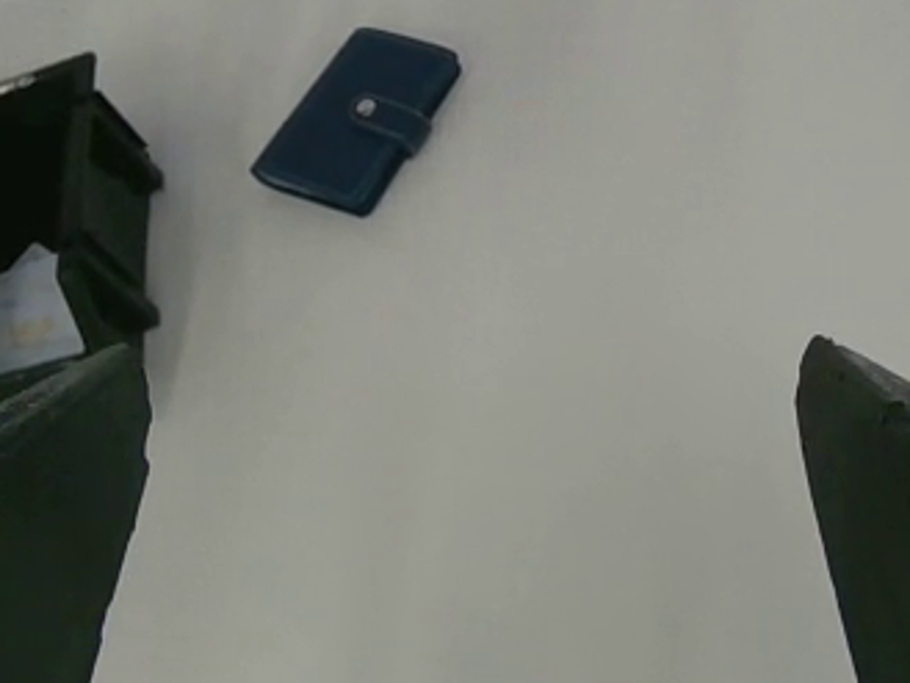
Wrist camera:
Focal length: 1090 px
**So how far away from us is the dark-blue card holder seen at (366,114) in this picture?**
56.2 cm

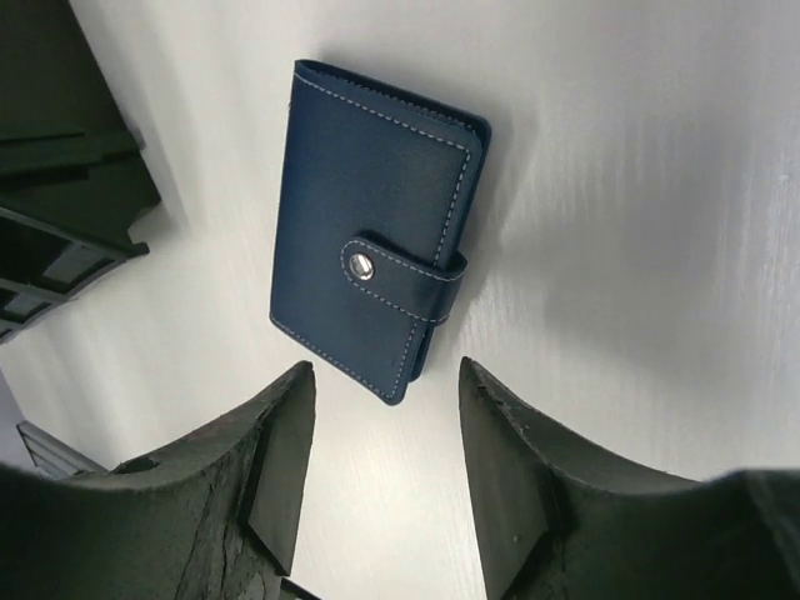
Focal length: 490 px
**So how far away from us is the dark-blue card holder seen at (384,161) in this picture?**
14.8 cm

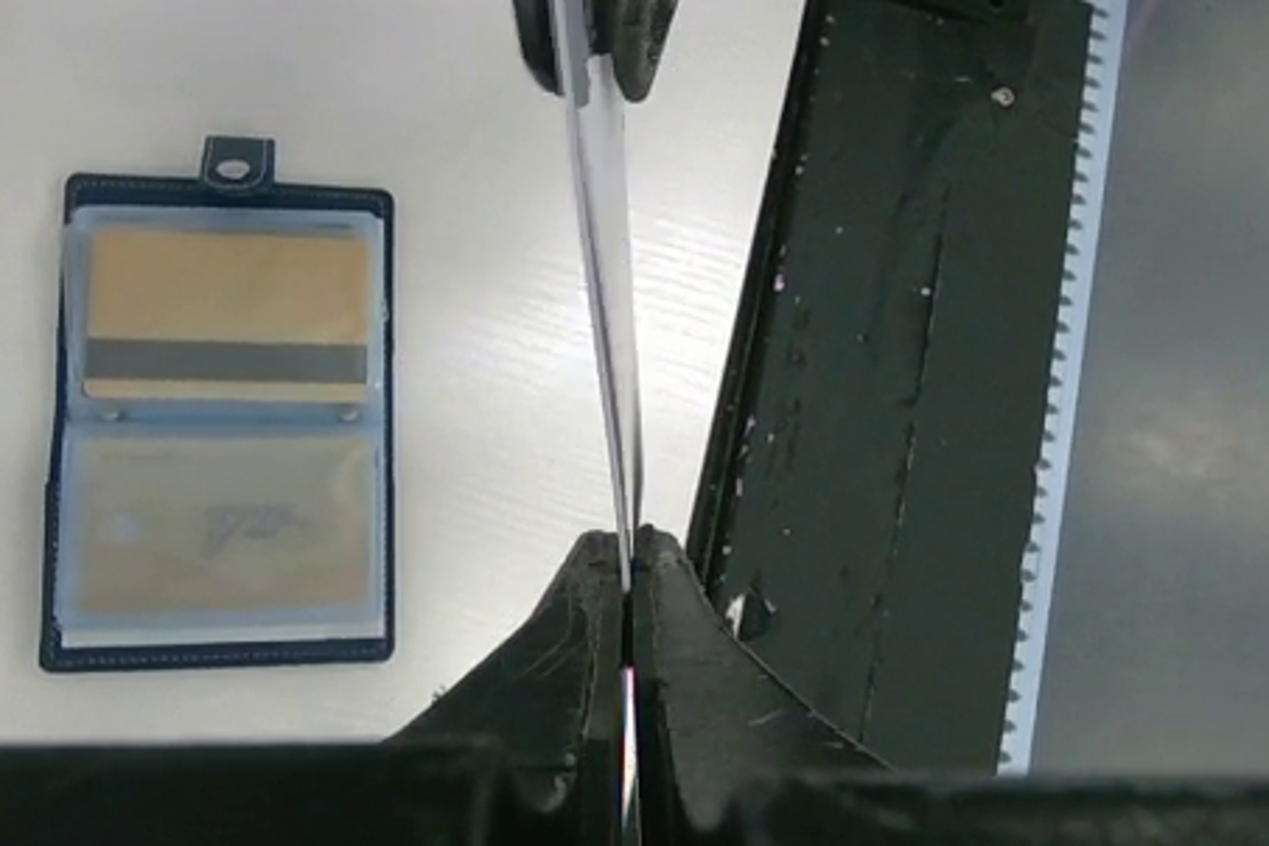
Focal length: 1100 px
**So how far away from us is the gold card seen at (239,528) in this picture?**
34.3 cm

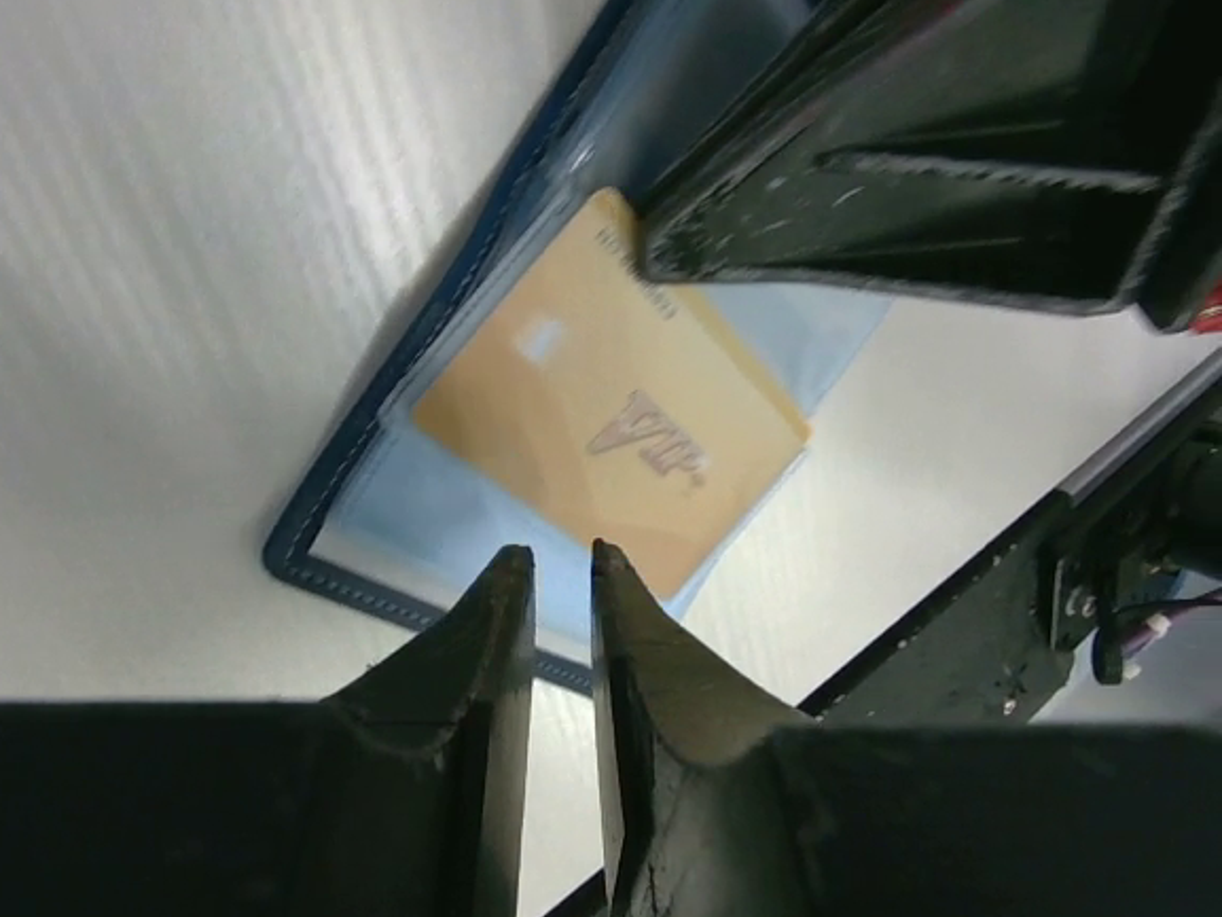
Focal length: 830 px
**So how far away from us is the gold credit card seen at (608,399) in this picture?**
16.7 cm

